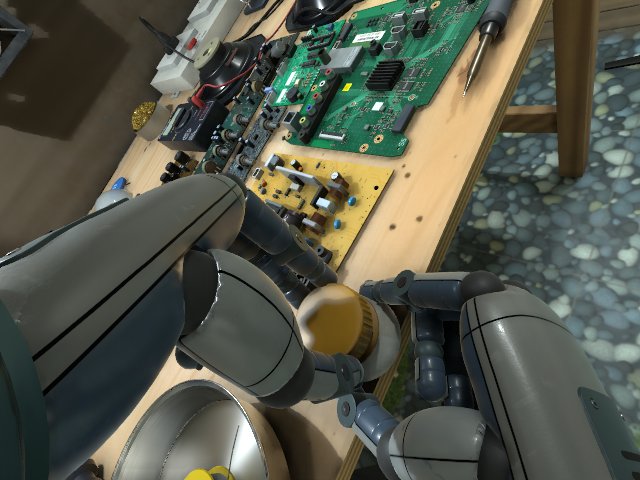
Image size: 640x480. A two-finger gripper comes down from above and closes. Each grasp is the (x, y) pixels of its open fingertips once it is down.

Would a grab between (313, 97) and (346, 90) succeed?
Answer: Yes

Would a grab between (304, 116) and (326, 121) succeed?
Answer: Yes

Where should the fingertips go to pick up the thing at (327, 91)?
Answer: [[302, 105], [343, 107]]

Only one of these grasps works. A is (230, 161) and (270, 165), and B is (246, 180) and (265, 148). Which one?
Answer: B

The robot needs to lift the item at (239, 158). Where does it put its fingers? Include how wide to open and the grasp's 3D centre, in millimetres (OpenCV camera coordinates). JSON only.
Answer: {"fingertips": [[242, 175], [256, 149]], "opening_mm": 33, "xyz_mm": [-77, -85, 353]}

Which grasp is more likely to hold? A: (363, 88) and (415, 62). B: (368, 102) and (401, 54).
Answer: B

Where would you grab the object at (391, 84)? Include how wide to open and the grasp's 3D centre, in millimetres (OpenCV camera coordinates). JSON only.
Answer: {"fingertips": [[363, 78], [409, 79]], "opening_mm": 50, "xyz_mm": [58, -143, 286]}

